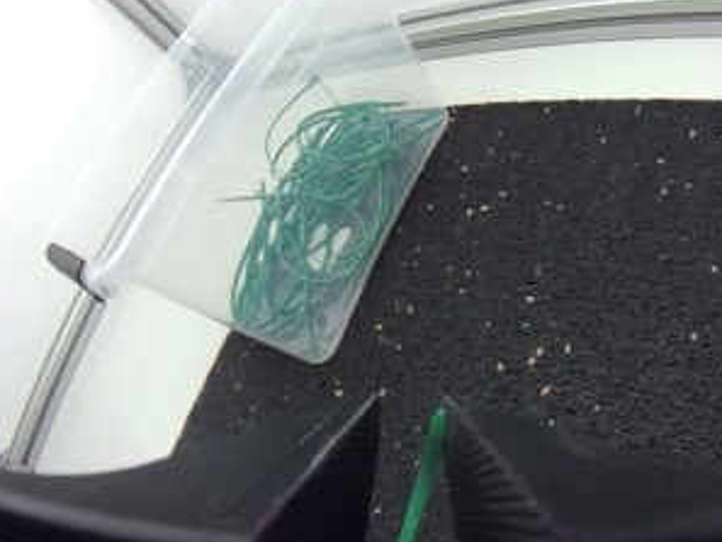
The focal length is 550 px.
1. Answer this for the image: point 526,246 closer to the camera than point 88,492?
nope
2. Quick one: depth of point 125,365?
That's 60.7 cm.
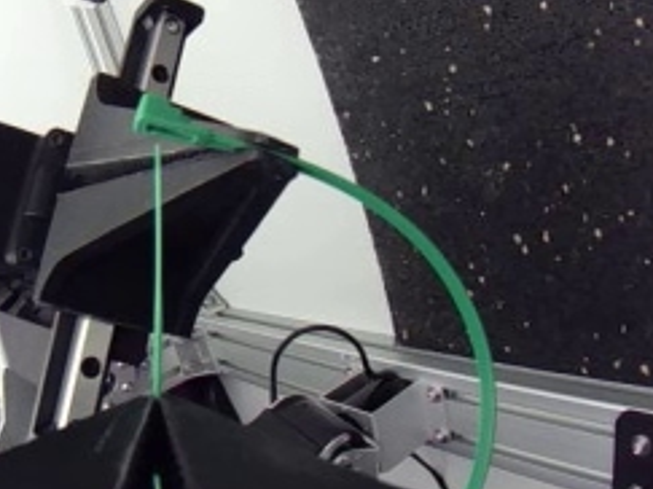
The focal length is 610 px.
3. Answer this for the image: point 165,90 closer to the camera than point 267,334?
yep
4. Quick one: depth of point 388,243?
That's 49.4 cm.
